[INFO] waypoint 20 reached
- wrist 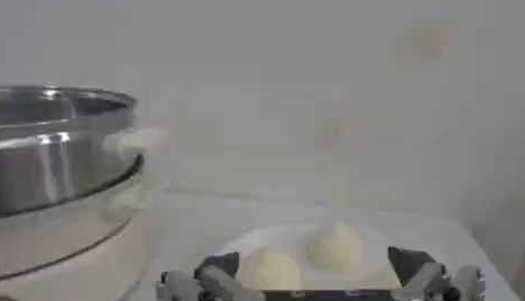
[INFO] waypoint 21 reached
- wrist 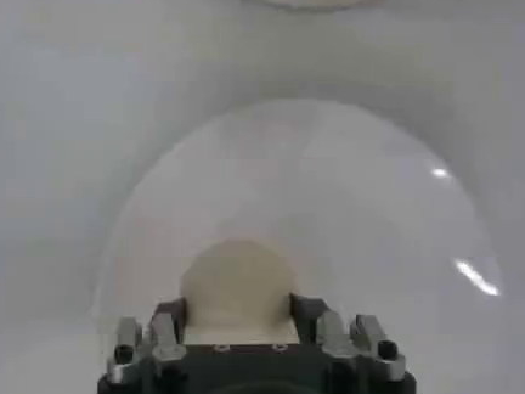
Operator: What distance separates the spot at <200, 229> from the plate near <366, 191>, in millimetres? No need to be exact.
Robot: I'd say 133 mm.
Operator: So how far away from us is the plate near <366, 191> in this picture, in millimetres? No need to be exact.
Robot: Depth: 322 mm.
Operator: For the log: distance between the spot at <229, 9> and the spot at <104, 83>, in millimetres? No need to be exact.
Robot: Roughly 116 mm.
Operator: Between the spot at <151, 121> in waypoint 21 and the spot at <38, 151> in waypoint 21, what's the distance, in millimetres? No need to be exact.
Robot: That's roughly 87 mm.
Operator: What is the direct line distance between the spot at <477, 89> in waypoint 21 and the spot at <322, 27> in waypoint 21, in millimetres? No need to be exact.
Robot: About 147 mm apart.
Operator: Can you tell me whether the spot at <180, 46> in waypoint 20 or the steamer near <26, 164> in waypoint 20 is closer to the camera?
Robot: The steamer near <26, 164> in waypoint 20, I think.
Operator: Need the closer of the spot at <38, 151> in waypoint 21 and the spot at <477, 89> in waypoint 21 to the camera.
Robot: The nearer one is the spot at <38, 151> in waypoint 21.
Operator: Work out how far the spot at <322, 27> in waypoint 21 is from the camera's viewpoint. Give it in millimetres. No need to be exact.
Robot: It's 341 mm away.
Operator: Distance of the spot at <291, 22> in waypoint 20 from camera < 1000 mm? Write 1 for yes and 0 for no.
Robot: 1
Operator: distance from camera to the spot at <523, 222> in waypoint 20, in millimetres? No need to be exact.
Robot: Roughly 672 mm.
